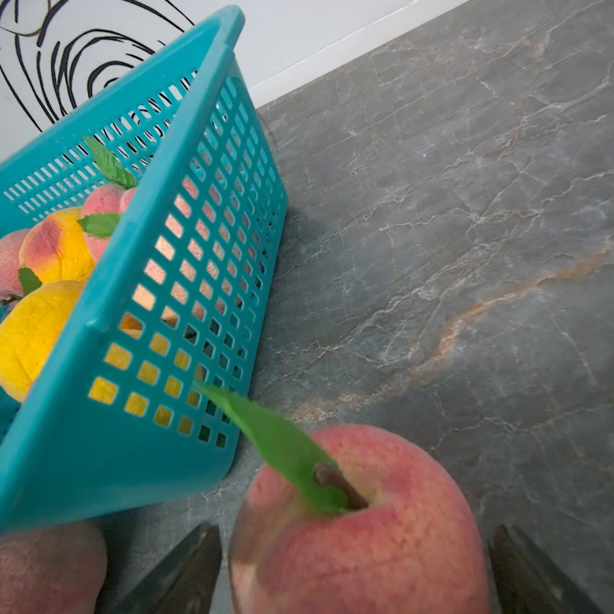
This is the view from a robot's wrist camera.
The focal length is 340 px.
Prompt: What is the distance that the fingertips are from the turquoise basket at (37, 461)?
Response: Roughly 3.0 in.

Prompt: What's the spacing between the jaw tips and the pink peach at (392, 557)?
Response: Roughly 0.9 in.

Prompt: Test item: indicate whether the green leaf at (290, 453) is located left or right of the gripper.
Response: Left.

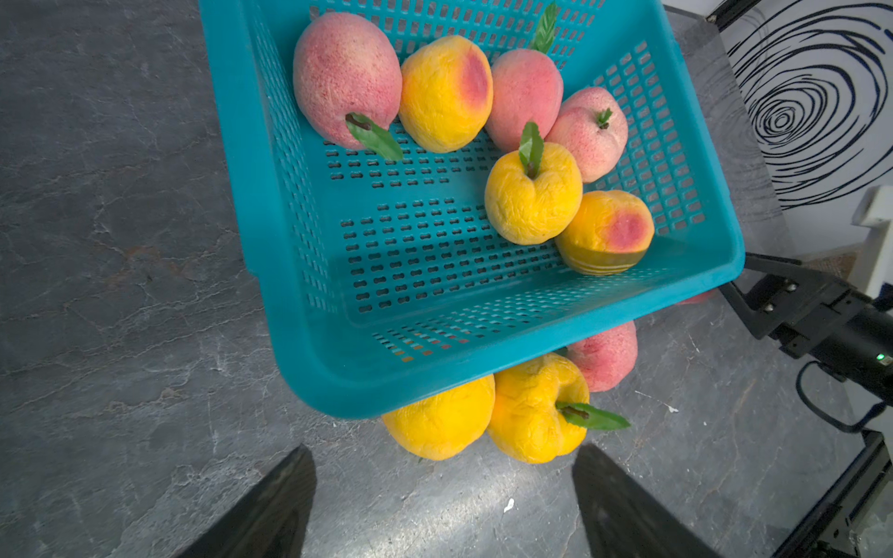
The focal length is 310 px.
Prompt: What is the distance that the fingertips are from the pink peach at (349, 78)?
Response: Roughly 7.8 in.

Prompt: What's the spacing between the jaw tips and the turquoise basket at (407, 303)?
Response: Roughly 6.2 in.

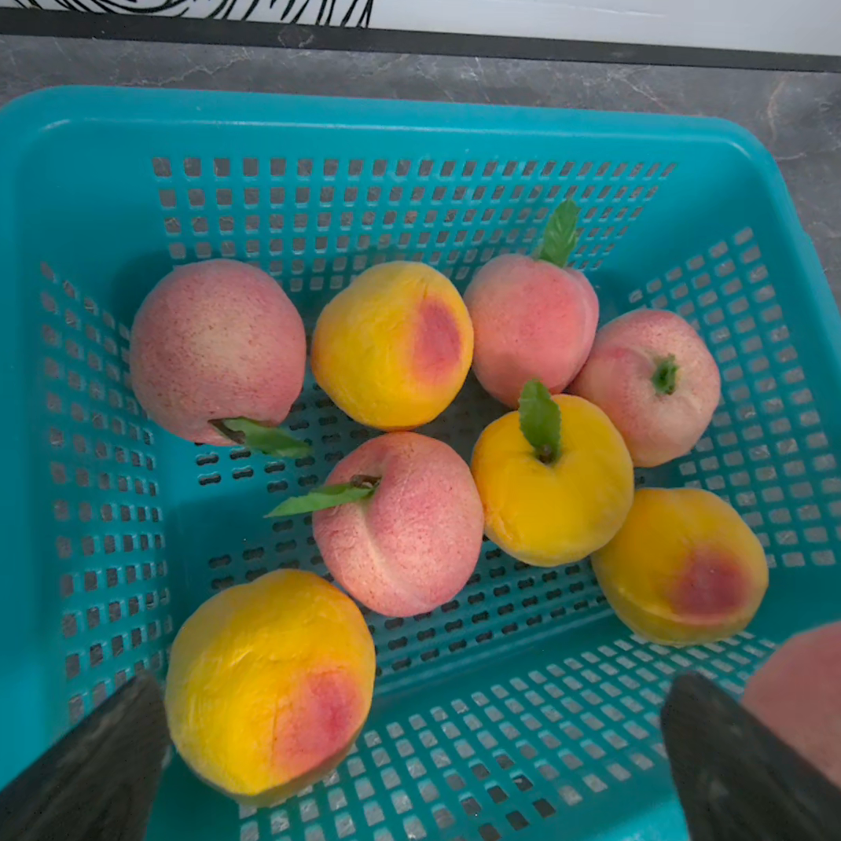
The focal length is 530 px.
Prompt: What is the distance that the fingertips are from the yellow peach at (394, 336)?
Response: Roughly 5.7 in.

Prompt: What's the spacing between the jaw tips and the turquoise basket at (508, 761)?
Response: Roughly 5.5 in.

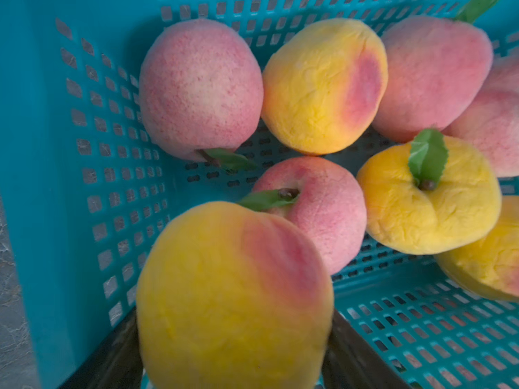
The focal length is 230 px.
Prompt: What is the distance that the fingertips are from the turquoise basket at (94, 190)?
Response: Roughly 2.8 in.

